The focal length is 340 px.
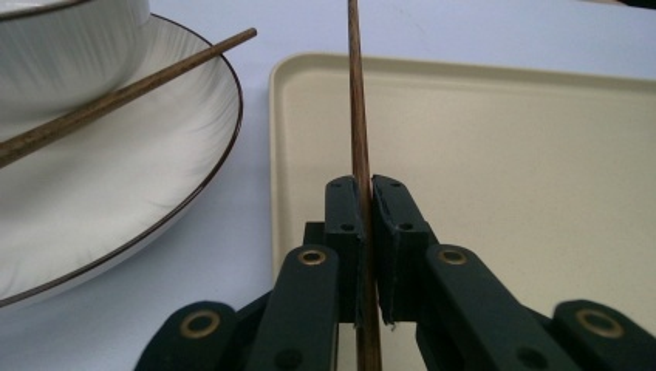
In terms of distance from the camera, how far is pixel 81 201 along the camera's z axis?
5.27 inches

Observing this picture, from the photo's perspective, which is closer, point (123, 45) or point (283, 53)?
point (123, 45)

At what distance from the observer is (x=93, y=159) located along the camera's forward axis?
14.7 cm

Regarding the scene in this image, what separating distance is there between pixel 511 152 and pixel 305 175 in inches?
5.10

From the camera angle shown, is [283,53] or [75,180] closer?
[75,180]

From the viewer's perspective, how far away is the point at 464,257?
7.0 centimetres

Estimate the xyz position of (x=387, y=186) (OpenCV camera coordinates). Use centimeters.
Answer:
(1.7, 0.0, 9.6)

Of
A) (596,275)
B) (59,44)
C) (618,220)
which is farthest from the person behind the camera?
(618,220)

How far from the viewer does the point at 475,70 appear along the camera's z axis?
0.810 feet

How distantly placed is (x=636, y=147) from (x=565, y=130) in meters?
0.05

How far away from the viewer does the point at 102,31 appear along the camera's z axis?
115 millimetres

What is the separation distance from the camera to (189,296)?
123 millimetres

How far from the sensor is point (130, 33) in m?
0.13

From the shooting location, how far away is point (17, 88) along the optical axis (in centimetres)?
10.6

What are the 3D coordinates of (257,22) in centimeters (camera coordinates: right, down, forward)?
(-5.5, -12.8, 26.3)

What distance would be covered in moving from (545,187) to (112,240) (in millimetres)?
213

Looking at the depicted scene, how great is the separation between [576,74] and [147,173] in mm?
311

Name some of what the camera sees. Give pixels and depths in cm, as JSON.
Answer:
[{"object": "chopstick", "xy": [358, 101], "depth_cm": 12.6}]
